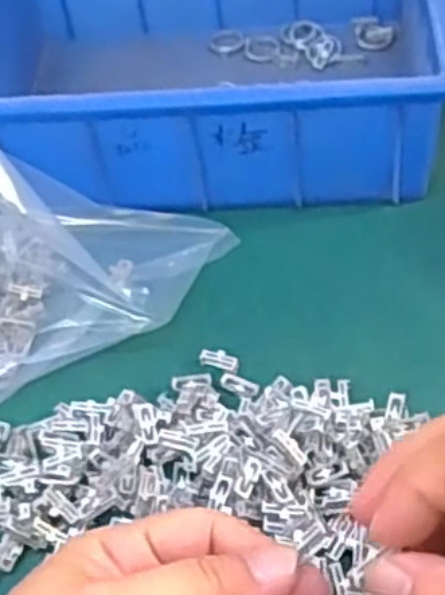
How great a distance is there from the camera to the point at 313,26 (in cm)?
51.0

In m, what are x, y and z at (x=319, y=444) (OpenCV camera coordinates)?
(0.036, 0.055, 0.312)

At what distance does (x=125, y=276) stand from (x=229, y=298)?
0.047m

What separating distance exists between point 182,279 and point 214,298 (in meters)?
0.018

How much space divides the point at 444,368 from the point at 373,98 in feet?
0.393

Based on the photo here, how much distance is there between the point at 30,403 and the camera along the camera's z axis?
14.15 inches

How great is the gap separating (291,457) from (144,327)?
0.095 m

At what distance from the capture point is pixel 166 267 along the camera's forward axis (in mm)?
388

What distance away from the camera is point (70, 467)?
0.318 metres

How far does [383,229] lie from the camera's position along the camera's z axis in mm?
407

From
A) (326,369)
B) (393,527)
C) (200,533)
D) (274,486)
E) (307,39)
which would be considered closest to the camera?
(393,527)

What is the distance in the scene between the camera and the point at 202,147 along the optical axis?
1.311 ft

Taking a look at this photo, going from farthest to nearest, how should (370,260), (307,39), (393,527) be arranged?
(307,39), (370,260), (393,527)

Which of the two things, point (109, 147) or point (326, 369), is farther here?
point (109, 147)

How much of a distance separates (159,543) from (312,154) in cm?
21.7

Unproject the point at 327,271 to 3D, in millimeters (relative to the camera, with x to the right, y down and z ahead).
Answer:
(49, -12, 389)

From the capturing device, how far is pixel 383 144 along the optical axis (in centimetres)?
38.8

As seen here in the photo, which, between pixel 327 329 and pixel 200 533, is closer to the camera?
pixel 200 533

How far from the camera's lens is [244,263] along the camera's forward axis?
0.395 metres

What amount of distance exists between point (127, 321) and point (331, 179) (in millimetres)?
123

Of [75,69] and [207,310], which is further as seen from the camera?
[75,69]

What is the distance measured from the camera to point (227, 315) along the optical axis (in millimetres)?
374

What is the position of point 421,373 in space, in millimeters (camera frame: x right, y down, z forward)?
(82, 31, 343)
